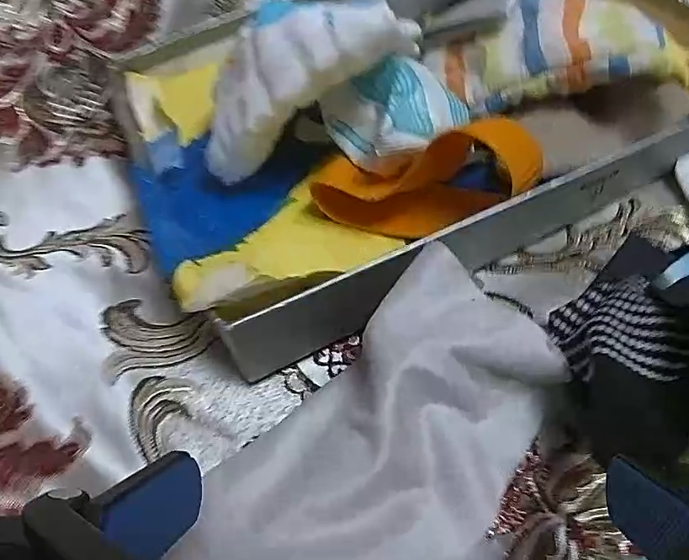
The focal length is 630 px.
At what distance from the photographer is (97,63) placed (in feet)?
1.273

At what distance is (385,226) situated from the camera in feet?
0.915

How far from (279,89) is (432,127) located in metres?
0.068

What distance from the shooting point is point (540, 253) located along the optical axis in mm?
267

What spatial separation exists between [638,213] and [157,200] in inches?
8.68

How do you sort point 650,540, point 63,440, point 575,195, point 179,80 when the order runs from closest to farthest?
1. point 650,540
2. point 63,440
3. point 575,195
4. point 179,80

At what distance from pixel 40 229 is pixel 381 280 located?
0.199 metres

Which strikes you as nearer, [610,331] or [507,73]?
[610,331]

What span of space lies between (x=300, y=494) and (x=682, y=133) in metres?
0.234

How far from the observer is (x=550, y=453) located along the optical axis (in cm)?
19.7

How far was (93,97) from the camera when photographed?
0.390 meters

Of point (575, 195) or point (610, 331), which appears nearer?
point (610, 331)

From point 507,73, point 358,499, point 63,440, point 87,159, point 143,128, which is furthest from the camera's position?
point 87,159

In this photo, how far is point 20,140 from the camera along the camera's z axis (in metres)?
0.352

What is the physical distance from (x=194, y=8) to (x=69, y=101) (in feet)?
0.366

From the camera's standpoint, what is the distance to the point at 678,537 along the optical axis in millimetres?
95

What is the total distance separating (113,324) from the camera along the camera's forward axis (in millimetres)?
257

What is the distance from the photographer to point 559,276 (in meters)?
0.257

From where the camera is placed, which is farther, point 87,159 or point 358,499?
point 87,159

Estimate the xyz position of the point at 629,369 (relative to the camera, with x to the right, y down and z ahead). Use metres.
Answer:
(0.084, 0.026, 0.172)

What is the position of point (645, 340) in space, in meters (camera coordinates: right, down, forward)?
(0.090, 0.018, 0.173)

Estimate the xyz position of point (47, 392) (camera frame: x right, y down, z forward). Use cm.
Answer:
(-12.2, 4.4, 23.4)

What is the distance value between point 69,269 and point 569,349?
230 mm
